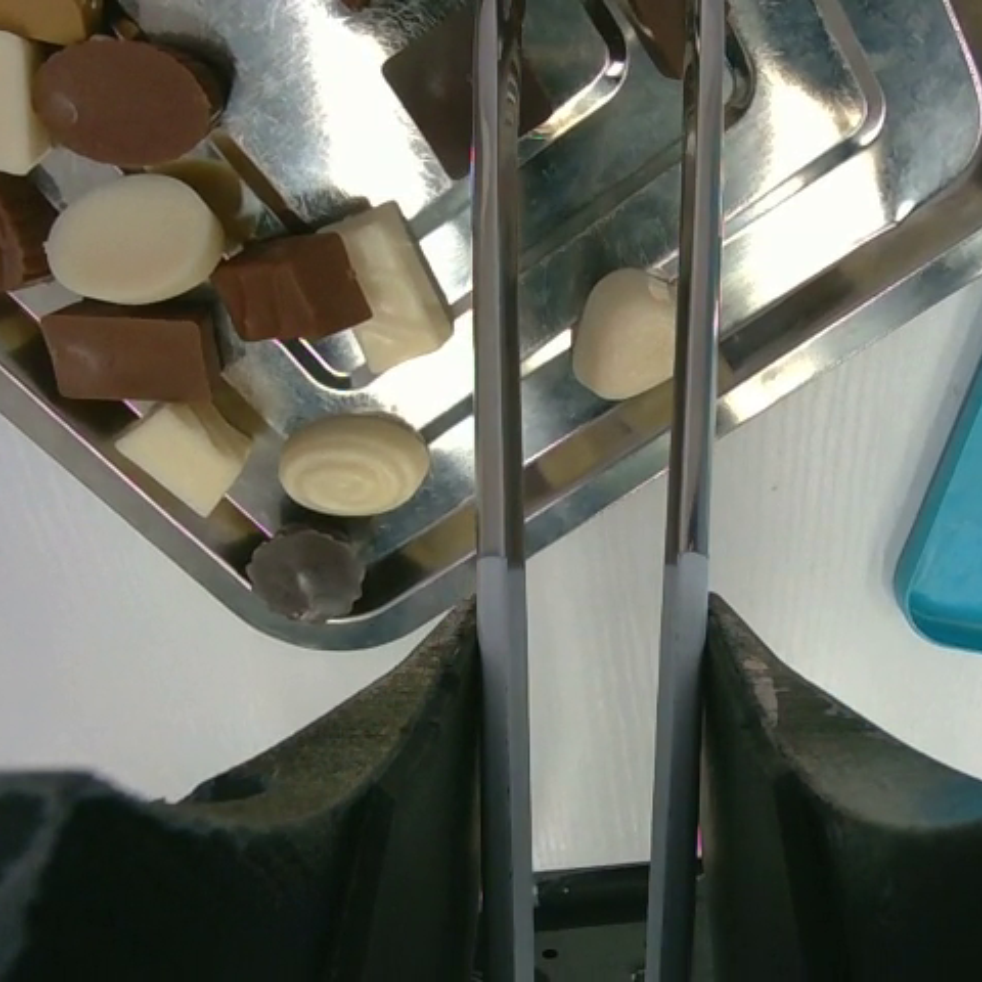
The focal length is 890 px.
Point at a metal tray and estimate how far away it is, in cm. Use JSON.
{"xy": [907, 103], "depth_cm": 20.8}
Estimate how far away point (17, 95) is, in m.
0.178
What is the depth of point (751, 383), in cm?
23.1
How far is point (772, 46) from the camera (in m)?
0.200
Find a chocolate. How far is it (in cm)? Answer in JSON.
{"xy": [129, 97], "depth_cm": 18.0}
